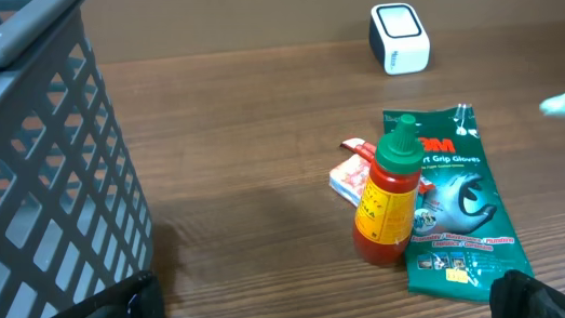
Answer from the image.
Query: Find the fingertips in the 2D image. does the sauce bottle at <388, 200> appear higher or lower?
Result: In the 2D image, the sauce bottle at <388, 200> appears higher than the fingertips.
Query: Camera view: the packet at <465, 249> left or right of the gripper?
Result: From what I can see, right.
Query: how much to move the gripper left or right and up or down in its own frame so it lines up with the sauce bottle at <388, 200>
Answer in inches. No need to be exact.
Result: Move the gripper 2 in to the right and 4 in down.
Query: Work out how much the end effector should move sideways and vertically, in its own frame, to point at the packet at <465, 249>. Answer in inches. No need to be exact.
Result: The in-plane displacement from the gripper axis to the packet at <465, 249> amounts to 6 in to the right and 7 in down.
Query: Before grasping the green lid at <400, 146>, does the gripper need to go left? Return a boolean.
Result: False
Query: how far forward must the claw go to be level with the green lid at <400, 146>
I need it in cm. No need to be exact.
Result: Estimated 19 cm.
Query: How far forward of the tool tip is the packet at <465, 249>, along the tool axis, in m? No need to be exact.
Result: Around 0.23 m to go.
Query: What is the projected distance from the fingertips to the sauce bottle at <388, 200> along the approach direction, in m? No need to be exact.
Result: 0.20 m in the pointing direction.
